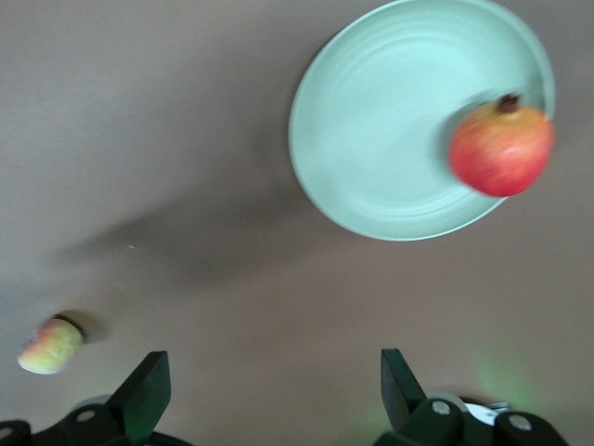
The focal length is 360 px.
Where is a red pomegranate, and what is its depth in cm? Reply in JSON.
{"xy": [500, 149], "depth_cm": 27.4}
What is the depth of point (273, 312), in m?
0.500
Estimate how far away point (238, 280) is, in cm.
47.2
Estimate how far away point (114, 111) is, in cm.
35.9
